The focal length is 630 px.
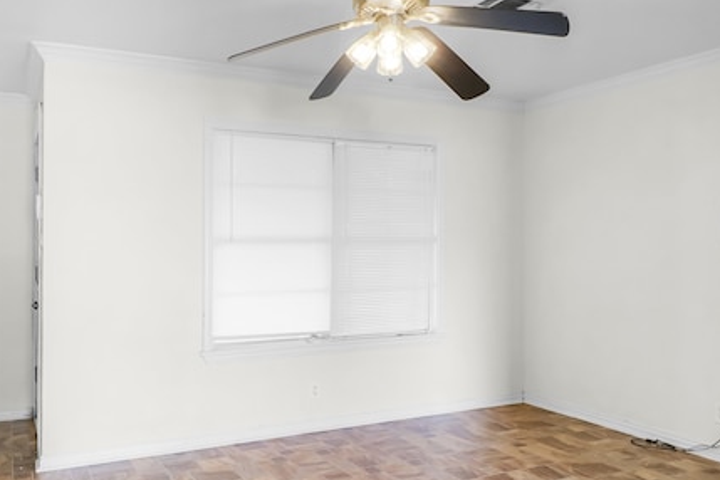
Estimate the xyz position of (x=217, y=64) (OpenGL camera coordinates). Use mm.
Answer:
(-929, 1136, -4028)

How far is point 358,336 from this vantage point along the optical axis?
4673mm

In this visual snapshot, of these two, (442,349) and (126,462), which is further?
(442,349)

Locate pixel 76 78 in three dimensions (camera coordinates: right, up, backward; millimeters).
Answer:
(-1701, 972, -3641)

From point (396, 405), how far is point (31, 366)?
9.26ft

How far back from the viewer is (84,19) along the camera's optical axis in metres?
3.15

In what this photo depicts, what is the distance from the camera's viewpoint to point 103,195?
12.2ft

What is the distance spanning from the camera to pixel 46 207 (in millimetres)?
3555

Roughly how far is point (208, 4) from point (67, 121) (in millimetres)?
1249

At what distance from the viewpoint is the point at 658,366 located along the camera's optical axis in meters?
4.43

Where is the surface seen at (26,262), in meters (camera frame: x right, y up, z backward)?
(-2.55, -0.17, -4.56)

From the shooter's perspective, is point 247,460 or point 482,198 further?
point 482,198

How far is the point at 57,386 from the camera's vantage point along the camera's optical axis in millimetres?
3573

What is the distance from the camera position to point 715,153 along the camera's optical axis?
4.15 meters

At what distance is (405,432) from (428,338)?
0.79 meters

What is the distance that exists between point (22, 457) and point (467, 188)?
3750mm

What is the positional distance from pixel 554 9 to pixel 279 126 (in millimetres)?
1892

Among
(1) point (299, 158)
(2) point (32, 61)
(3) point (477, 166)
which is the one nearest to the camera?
(2) point (32, 61)

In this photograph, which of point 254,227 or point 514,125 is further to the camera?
point 514,125

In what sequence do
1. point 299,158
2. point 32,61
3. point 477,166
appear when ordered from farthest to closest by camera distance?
point 477,166, point 299,158, point 32,61

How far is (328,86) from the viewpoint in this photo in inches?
120

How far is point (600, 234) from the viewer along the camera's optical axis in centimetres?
485

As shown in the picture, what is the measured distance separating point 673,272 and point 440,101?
205cm
